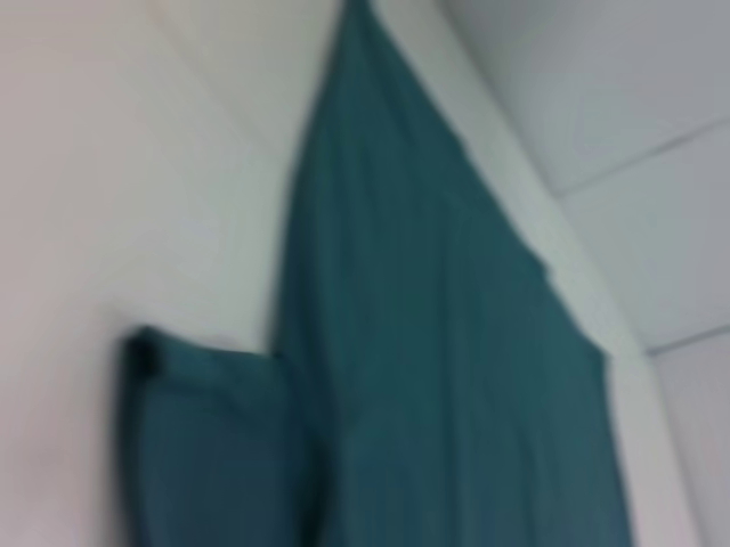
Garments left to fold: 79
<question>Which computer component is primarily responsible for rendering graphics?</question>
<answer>The graphics processing unit (GPU).</answer>
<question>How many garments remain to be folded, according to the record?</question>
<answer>There are 79 garments left to fold.</answer>
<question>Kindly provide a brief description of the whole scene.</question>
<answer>The photo is a blurry view of dark teal fabric with soft folds, set against a pale, off-white surface. A separate-looking flap of the fabric appears at the lower left. Light grey panels divided by thin dark lines are visible on the right.</answer>
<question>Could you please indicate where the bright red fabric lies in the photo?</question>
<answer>The fabric is not bright red but dark teal, and it extends from the top centre down to the bottom of the photo.</answer>
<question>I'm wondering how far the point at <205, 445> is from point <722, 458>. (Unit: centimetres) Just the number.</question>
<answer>99.1</answer>
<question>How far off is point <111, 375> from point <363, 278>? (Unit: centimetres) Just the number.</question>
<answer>19.1</answer>
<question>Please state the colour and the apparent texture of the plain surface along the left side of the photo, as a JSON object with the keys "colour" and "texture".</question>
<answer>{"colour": "off-white", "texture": "smooth"}</answer>
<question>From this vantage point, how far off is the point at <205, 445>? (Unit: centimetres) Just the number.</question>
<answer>24.3</answer>
